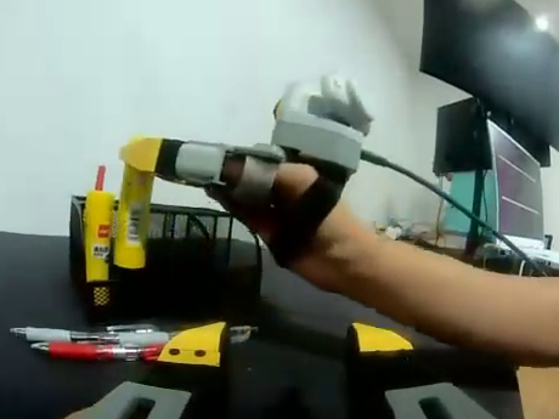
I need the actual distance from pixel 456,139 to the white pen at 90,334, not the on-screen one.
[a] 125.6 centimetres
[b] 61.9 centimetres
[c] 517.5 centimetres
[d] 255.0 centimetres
a

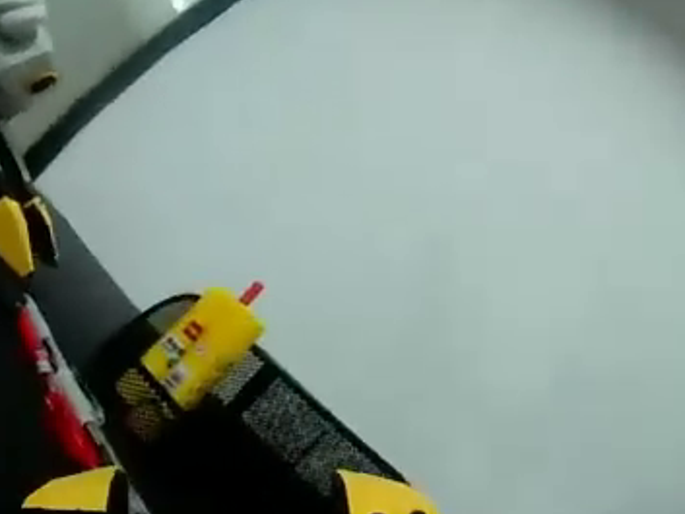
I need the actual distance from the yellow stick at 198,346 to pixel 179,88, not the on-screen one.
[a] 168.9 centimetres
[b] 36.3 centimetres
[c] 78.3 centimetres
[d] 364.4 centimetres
c

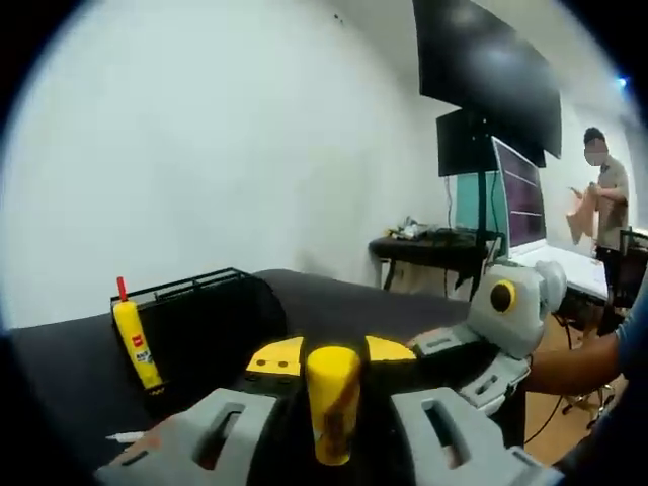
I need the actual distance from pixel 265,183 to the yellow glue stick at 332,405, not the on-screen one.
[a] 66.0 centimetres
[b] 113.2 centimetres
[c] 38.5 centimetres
a

